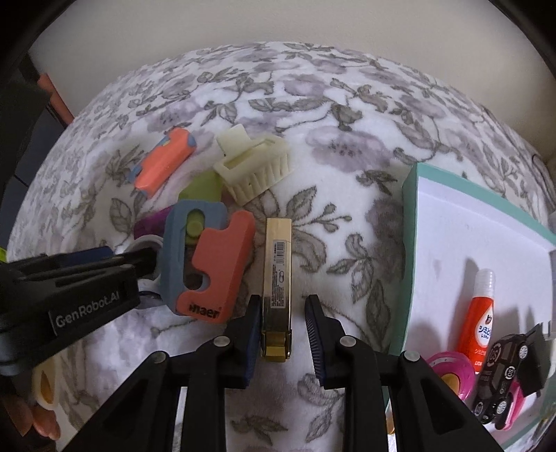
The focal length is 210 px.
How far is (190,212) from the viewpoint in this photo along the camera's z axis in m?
0.117

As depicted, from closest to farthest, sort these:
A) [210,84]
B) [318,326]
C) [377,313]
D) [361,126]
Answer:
1. [318,326]
2. [377,313]
3. [361,126]
4. [210,84]

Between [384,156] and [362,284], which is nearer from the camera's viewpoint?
[362,284]

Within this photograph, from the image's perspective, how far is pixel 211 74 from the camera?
24.3 cm

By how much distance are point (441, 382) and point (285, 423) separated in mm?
100

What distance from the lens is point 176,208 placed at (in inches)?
4.44

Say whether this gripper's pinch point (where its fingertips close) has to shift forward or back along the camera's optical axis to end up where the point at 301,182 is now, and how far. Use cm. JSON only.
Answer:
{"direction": "forward", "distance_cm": 2.6}

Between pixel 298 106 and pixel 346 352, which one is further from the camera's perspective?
pixel 298 106

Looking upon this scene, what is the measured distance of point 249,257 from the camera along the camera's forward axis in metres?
0.139

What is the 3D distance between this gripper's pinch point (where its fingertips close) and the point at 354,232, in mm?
67

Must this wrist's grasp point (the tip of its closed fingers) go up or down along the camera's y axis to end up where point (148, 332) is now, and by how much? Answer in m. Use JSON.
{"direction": "down", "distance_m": 0.028}

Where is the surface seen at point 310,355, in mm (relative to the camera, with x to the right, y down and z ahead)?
(17, 67, 116)

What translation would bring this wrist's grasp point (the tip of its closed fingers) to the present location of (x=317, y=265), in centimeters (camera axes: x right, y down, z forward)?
(2.2, -2.3, 0.5)

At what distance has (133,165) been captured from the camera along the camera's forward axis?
184 mm

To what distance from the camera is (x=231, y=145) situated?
144 mm

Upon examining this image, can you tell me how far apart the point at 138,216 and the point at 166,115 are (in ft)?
0.478

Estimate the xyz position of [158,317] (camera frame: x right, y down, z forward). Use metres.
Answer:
(-0.088, 0.052, 0.129)

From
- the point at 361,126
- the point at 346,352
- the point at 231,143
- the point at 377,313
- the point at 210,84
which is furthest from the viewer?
the point at 210,84

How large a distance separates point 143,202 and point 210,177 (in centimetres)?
8.5

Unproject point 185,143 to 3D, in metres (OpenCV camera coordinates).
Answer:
(-0.086, -0.090, 0.162)

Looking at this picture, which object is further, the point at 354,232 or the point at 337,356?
the point at 354,232

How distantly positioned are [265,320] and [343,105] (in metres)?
0.210

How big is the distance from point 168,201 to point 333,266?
5.58 inches

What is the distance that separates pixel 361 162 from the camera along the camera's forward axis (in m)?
0.158

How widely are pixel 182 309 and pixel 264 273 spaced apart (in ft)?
0.162

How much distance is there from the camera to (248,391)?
11.0cm

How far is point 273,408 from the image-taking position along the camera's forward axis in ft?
0.345
